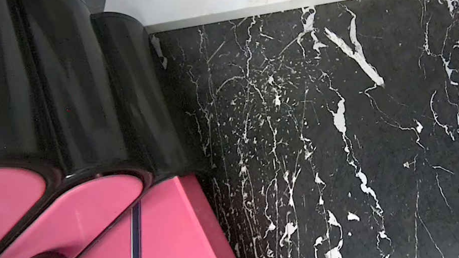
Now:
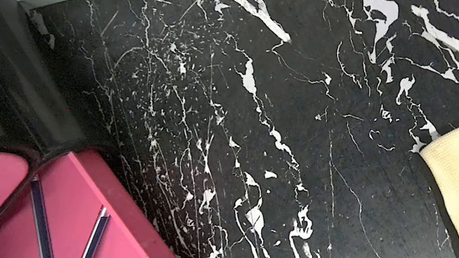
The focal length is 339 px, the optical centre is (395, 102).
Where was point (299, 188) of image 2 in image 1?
[381, 235]
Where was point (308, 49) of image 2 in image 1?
[401, 94]
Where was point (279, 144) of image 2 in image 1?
[364, 187]
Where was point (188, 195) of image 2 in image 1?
[271, 225]
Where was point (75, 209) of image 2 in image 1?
[170, 228]
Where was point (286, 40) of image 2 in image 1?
[380, 83]
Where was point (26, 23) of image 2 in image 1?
[148, 47]
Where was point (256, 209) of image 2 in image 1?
[336, 250]
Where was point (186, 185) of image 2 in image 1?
[270, 215]
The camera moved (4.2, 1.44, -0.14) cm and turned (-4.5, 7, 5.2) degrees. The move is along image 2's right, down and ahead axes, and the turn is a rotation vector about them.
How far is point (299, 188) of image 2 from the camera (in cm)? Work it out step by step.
In image 1: (381, 235)
Lens distortion: small, but non-square pixels can throw off triangulation
Estimated depth ~ 27.4 cm
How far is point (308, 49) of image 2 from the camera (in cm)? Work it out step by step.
In image 1: (401, 94)
Lens distortion: small
Corrected for the turn = (401, 94) rotated by (4.5, -7, -5.2) degrees = (357, 69)
Disparity in x = 357 - 308 = 49 px
Pixels from centre = 357 - 395 = -38 px
Depth = (focal length * move right - pixels from centre * move ahead) / disparity = (339 * 4.2 - (-38) * (-0.14)) / 49 = (1423.8 - 5.32) / 49 = 1418.48 / 49 = 28.9 cm
